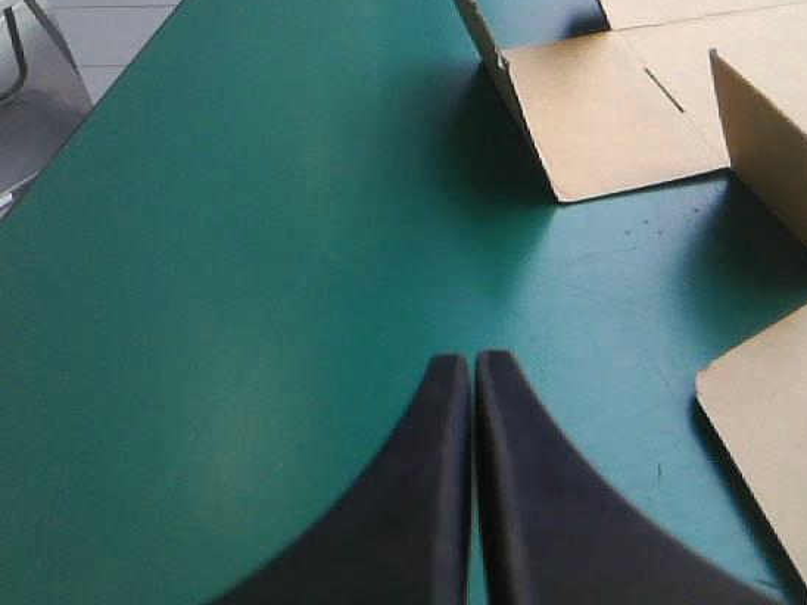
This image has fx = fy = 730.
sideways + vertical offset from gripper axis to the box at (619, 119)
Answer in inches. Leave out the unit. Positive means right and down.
+3.9, +1.4
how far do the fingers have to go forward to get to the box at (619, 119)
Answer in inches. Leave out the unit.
14.0
